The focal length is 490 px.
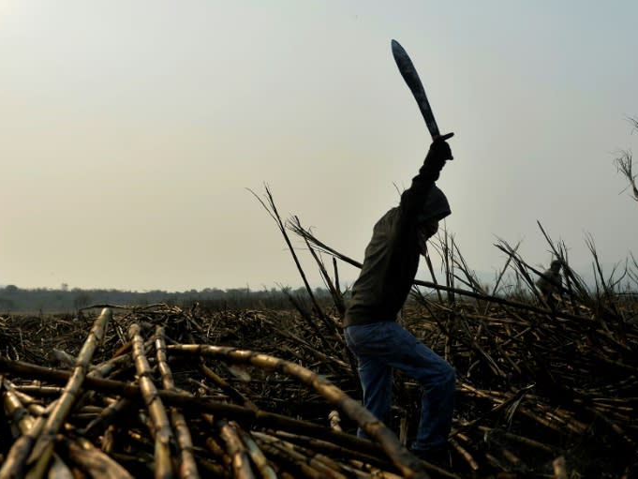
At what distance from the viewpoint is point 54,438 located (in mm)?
1119

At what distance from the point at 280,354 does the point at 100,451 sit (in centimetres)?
434

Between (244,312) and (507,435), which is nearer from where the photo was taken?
(507,435)

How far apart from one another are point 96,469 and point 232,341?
6.42 meters

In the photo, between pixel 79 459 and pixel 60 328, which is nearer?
pixel 79 459

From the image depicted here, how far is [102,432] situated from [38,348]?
239 inches

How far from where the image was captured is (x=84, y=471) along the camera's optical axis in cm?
110

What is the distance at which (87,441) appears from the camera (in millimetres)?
1197

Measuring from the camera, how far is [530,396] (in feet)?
10.9

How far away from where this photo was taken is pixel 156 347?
5.75ft

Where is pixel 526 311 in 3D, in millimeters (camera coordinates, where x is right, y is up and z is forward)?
(1489, -519, 3472)

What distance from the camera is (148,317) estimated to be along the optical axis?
19.1 feet

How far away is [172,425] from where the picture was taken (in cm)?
126

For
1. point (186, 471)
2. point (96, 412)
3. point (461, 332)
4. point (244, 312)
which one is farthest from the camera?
point (244, 312)

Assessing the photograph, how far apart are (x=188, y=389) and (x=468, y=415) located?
242 centimetres

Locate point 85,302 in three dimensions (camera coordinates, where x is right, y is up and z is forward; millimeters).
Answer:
(-24298, -6574, 51231)

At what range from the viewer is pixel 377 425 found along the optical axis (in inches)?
43.4

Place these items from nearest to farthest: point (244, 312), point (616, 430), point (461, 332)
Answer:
point (616, 430) < point (461, 332) < point (244, 312)

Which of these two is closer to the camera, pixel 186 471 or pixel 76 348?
pixel 186 471

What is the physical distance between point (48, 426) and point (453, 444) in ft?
7.35

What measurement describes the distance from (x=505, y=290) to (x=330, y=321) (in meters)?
1.86

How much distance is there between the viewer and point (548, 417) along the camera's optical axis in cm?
306

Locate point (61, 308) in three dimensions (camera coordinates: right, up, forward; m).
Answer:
(-33.02, -8.93, 63.08)
